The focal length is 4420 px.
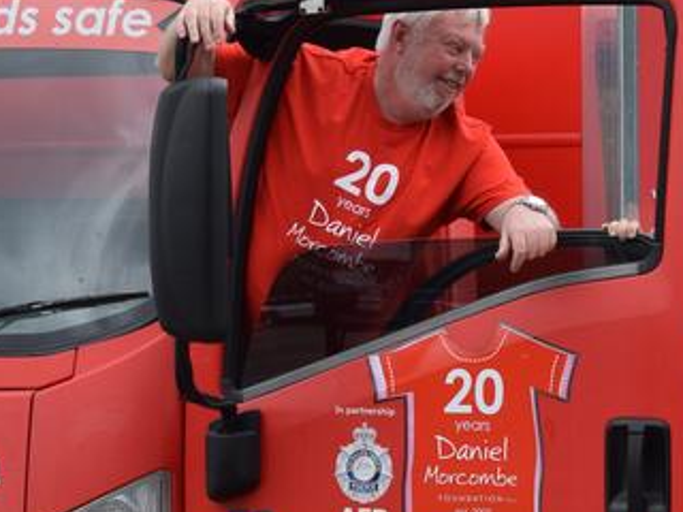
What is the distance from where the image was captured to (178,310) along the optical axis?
829 centimetres

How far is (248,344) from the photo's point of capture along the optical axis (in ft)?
29.9

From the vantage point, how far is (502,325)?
880 cm

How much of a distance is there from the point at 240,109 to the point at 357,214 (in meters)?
0.33

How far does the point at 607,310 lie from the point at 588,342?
74mm

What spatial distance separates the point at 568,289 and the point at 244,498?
79 centimetres

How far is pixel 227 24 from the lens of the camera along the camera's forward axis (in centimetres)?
903

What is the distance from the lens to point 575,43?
10127 mm

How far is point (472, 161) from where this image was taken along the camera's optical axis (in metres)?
9.45

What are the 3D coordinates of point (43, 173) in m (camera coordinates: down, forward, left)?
(-0.17, 9.36, 0.63)

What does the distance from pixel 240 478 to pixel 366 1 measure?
1007mm

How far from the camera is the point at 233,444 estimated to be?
8828mm

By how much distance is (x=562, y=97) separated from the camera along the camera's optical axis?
10.2 meters

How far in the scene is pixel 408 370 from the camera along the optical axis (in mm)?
8838

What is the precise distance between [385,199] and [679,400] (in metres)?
0.95

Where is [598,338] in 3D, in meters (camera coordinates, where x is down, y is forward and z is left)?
(0.16, 8.74, -0.51)

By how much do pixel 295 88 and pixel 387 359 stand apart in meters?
0.80

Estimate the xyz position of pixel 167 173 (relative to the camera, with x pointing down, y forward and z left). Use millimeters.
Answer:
(-154, 8310, 326)
